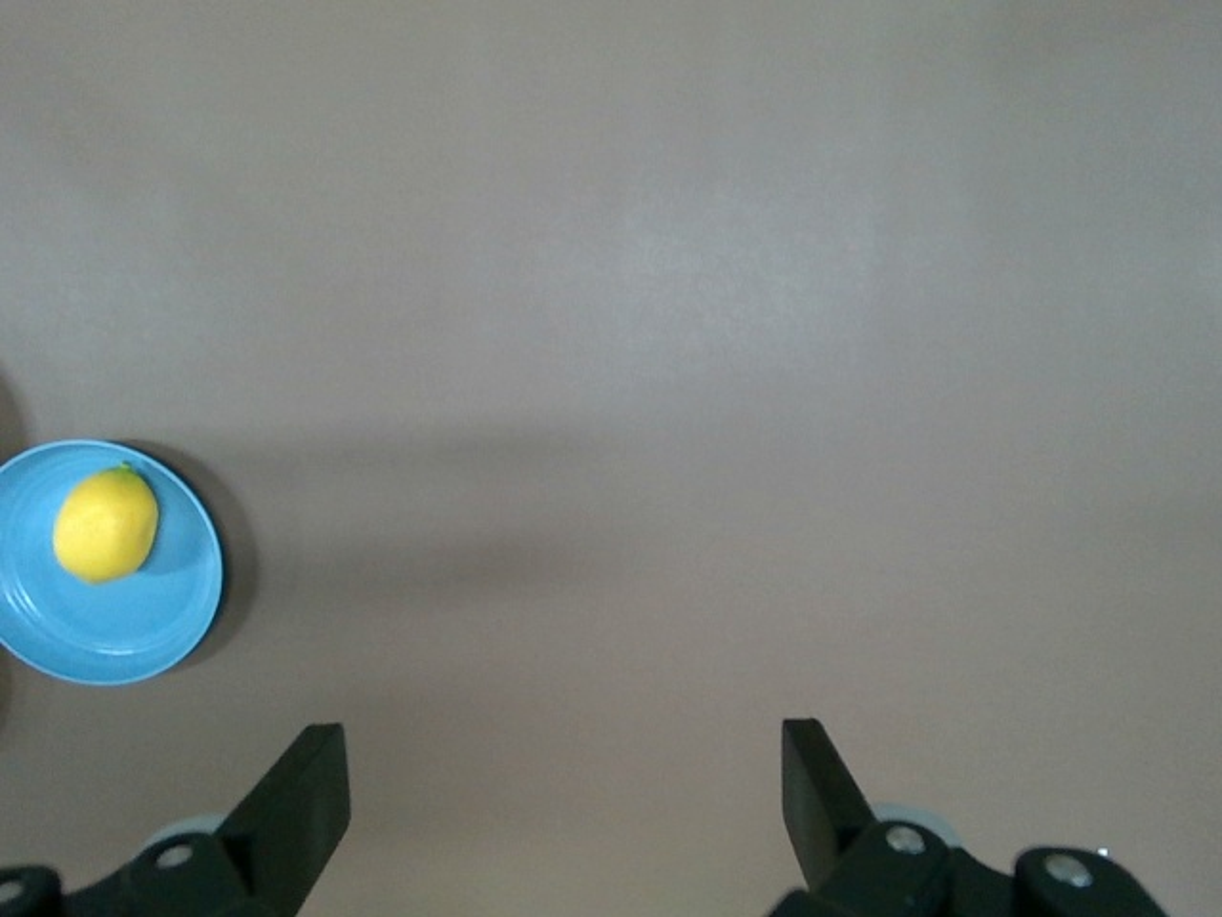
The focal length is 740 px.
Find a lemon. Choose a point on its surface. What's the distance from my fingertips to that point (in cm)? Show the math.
Where the fingertips would meet: pixel (566, 730), depth ~ 16.4 cm
Lemon: pixel (105, 522), depth ~ 53.8 cm
Forward = object depth - fingertip depth = 53.8 - 16.4 = 37.4 cm
Right of the fingertips ~ -36.4 cm
Down from the fingertips ~ -1.5 cm
Total distance = sqrt(forward**2 + right**2 + down**2) = sqrt(37.4**2 + (-36.4)**2 + (-1.5)**2) = 52.2 cm
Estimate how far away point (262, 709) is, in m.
0.624
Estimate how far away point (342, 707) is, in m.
0.625
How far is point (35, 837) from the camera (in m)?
0.636
